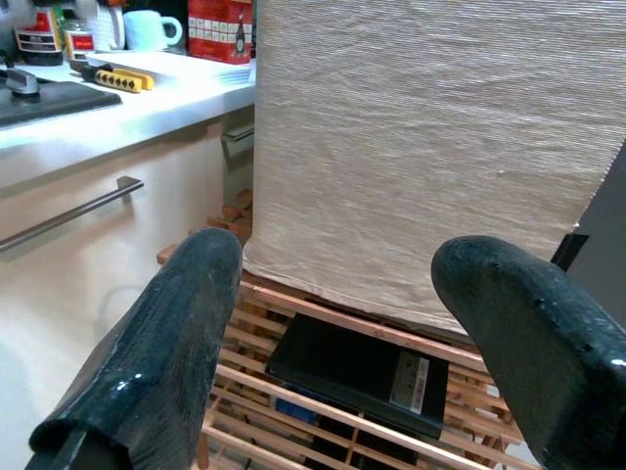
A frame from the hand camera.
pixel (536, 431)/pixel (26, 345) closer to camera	pixel (536, 431)
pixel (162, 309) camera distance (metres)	0.06
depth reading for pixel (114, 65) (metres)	0.64
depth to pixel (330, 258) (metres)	0.42
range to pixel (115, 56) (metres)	0.74
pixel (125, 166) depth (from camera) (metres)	0.51
